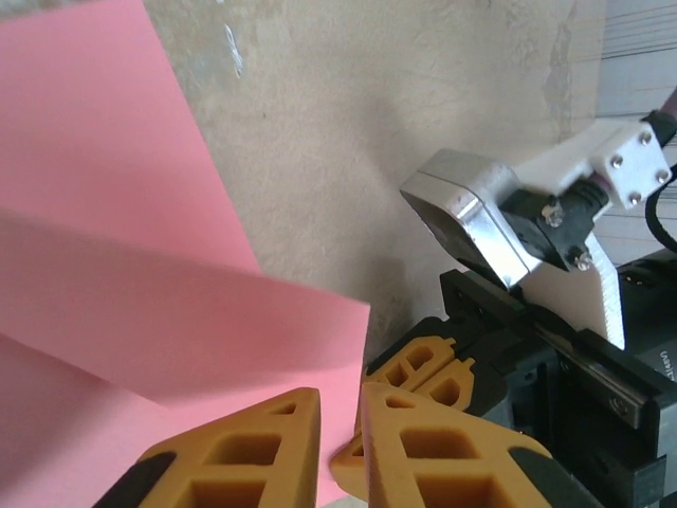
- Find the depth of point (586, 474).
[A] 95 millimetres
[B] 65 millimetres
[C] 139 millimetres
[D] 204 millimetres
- C
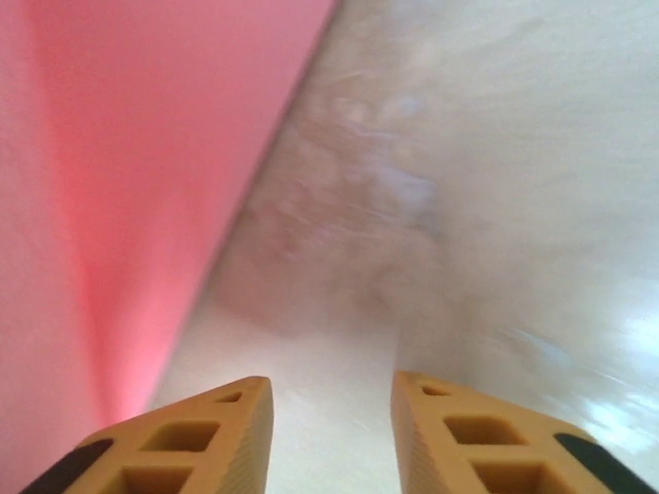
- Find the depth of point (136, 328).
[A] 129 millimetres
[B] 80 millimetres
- A
